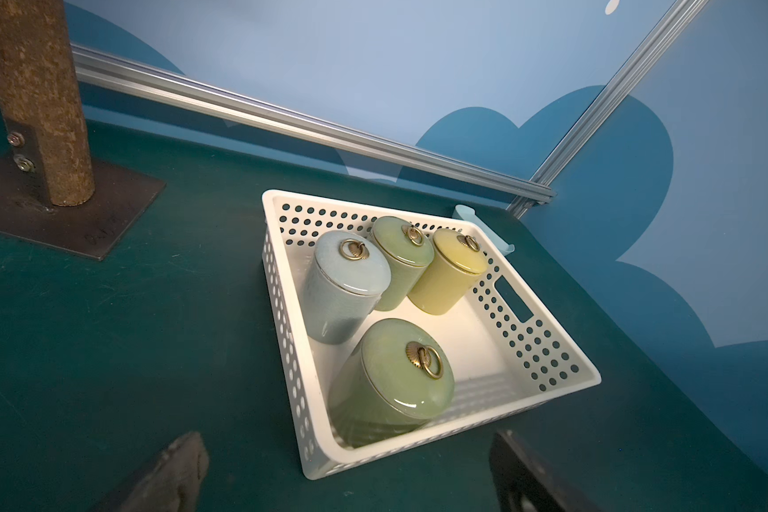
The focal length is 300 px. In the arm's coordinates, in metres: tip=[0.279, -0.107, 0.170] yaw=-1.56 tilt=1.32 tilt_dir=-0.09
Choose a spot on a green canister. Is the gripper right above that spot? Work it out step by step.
Green canister: pixel (388, 376)
Going straight down, the gripper lands: below the image
Offset right in the image ≈ 0.057 m
Offset up in the image ≈ 0.066 m
Image right, in the arm's axes = (cos(yaw), sin(yaw)) = (cos(-1.56), sin(-1.56)) = (0.011, -1.000)
Image up, in the arm's axes = (-sin(yaw), cos(yaw)) = (1.000, 0.011)
Move = offset right × image right + offset up × image up = 0.057 × (0.011, -1.000) + 0.066 × (1.000, 0.011) = (0.067, -0.056) m
Goal = tip + move = (0.279, -0.107) + (0.067, -0.056) = (0.346, -0.163) m
Length of the move = √(0.067² + (-0.056)²) = 0.087 m
Lined up (within 0.02 m)? 0.087 ≥ 0.02, so no
